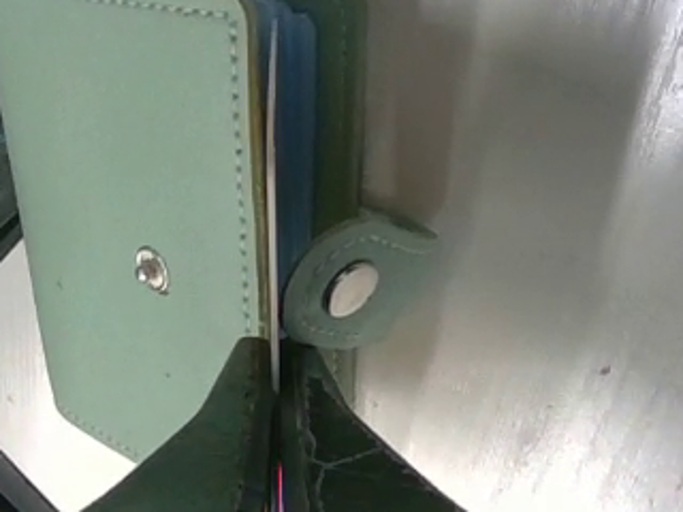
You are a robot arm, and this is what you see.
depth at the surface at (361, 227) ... 0.15 meters
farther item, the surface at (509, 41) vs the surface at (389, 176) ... The surface at (389, 176)
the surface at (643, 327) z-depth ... 0.14 meters
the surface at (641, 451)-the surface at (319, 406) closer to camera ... The surface at (319, 406)
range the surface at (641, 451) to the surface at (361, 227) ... 0.06 meters
